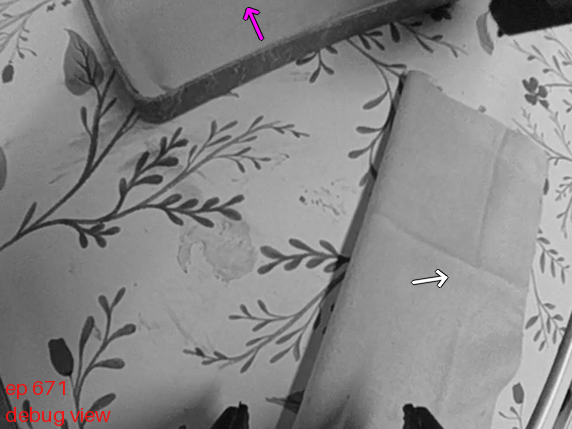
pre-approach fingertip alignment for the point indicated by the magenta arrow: 1.2 inches to the left, then 4.1 inches up
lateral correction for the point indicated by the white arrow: right
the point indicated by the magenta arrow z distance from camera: 5.2 inches
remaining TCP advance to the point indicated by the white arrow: 1.9 inches
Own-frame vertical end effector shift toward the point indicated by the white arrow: up
